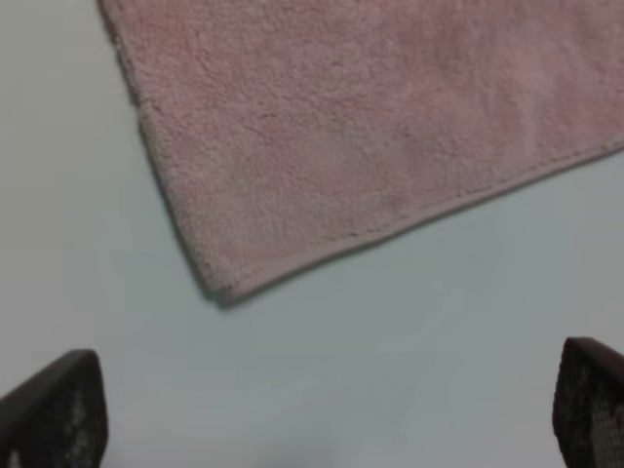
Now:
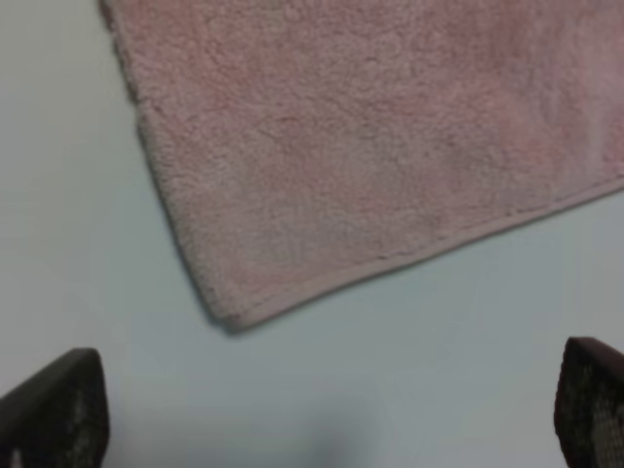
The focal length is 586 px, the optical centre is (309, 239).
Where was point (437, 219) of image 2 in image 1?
[398, 200]
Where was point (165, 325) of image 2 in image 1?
[166, 299]
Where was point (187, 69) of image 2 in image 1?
[181, 75]
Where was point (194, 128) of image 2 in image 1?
[188, 124]
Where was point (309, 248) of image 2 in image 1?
[290, 226]
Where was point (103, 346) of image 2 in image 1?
[113, 319]
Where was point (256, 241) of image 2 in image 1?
[245, 221]
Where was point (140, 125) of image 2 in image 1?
[142, 123]
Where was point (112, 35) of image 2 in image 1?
[116, 47]
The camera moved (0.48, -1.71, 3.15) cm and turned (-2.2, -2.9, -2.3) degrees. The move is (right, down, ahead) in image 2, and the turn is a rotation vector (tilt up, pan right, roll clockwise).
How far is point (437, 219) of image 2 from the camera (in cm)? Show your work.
In image 1: (398, 200)
Lens distortion: small
With the camera's turn undone = (398, 200) rotated by (2.2, 2.9, 2.3) degrees = (431, 181)
Shift in y = 181 − 219 = -38 px
Pixels from centre = 181 − 239 = -58 px
Depth = (focal length × move down − pixels from centre × move ahead) ÷ shift = (586 × (-1.71) − (-58) × 3.15) ÷ (-38) = (-1002.06 − (-182.7)) ÷ (-38) = -819.36 ÷ (-38) = 21.6 cm
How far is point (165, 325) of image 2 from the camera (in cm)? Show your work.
In image 1: (166, 299)
Lens distortion: small
With the camera's turn undone = (166, 299) rotated by (2.2, 2.9, 2.3) degrees = (196, 271)
Shift in y = 271 − 325 = -54 px
Pixels from centre = 271 − 239 = 32 px
Depth = (focal length × move down − pixels from centre × move ahead) ÷ shift = (586 × (-1.71) − 32 × 3.15) ÷ (-54) = (-1002.06 − 100.8) ÷ (-54) = -1102.86 ÷ (-54) = 20.4 cm
